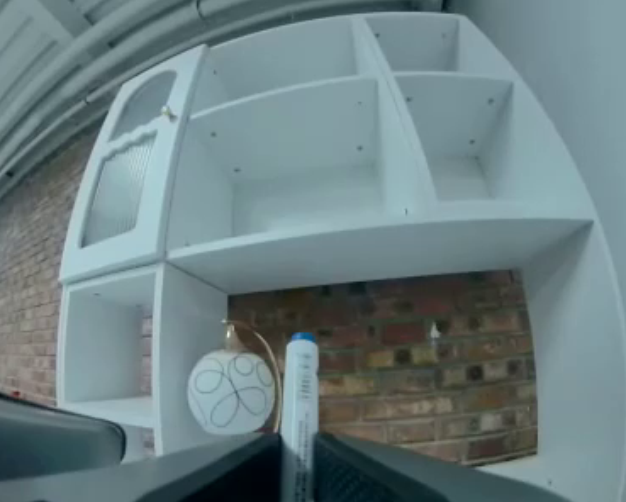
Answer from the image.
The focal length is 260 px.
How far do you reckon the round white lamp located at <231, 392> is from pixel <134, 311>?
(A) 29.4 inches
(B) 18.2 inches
(B)
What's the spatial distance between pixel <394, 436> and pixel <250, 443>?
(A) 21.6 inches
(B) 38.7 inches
(A)
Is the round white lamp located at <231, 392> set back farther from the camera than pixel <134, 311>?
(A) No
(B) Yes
(A)
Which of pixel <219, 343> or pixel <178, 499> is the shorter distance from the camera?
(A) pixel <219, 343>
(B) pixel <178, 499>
(B)
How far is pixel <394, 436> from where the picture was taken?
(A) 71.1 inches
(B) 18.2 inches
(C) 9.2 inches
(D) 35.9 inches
(B)
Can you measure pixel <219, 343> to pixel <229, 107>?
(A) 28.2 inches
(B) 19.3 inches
(B)
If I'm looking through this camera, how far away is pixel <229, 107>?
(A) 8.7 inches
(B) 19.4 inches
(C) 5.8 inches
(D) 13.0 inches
(B)
